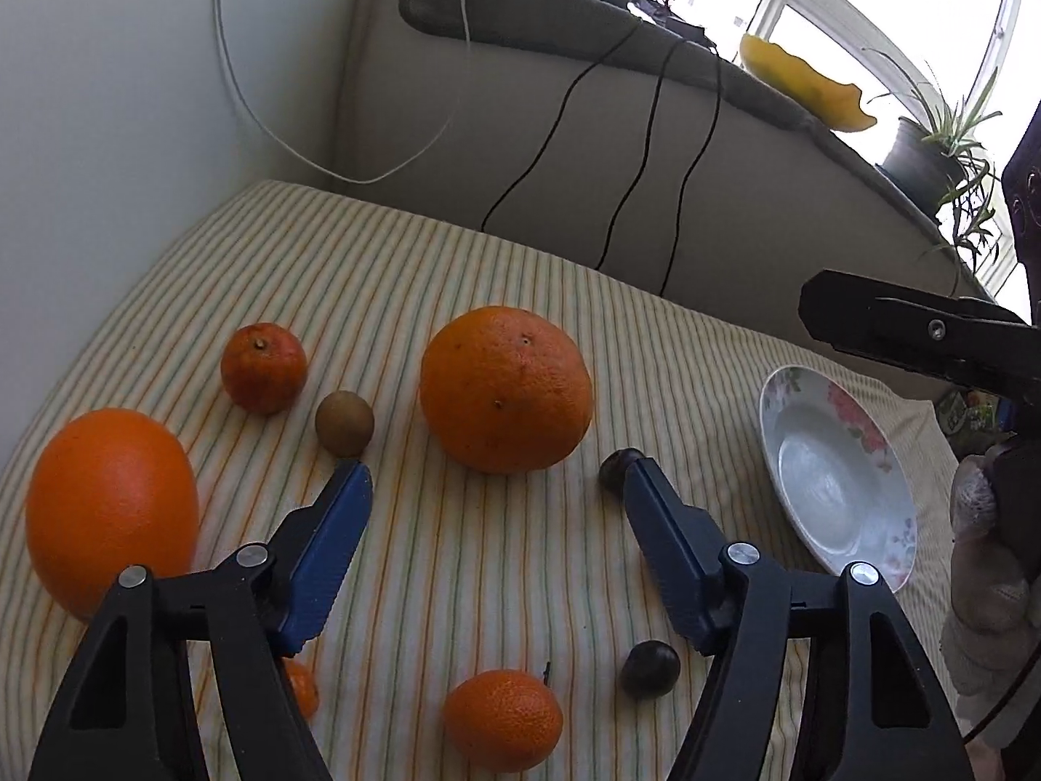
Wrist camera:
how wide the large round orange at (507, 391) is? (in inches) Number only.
2.7
